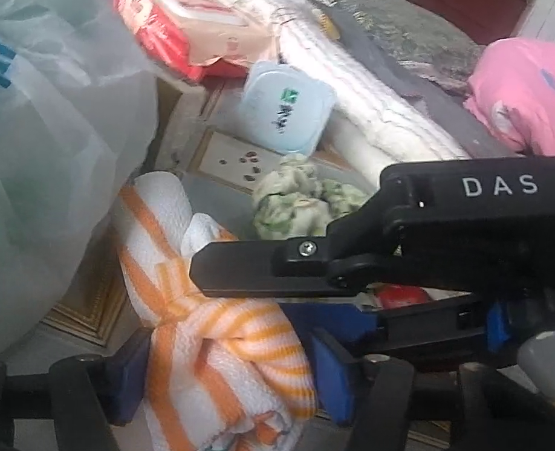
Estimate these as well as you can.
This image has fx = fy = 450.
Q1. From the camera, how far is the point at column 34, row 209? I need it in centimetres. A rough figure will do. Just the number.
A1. 13

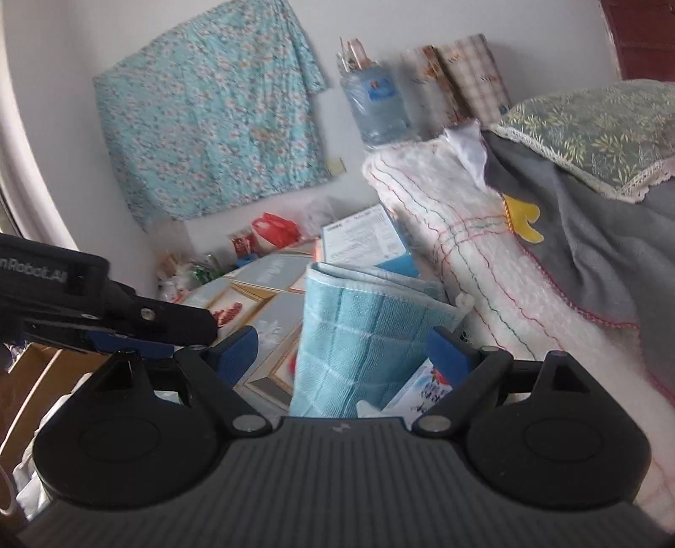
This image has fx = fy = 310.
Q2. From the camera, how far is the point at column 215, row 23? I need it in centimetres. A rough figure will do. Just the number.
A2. 128

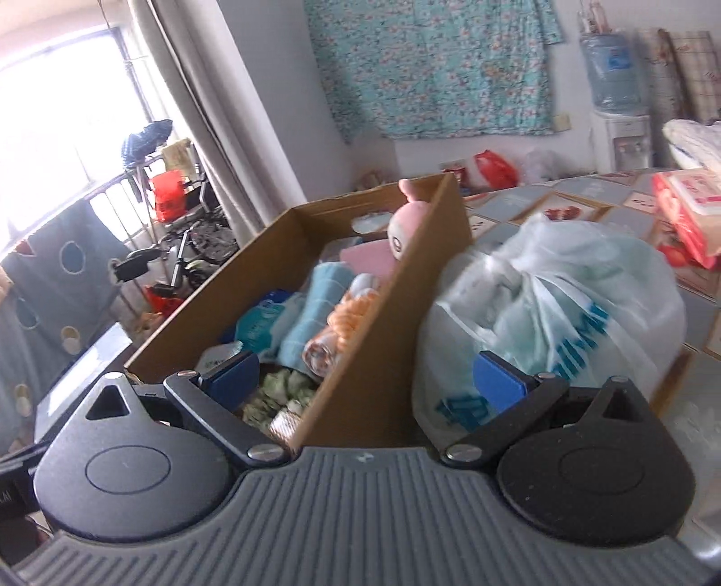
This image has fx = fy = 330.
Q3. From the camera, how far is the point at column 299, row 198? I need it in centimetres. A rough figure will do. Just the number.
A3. 170

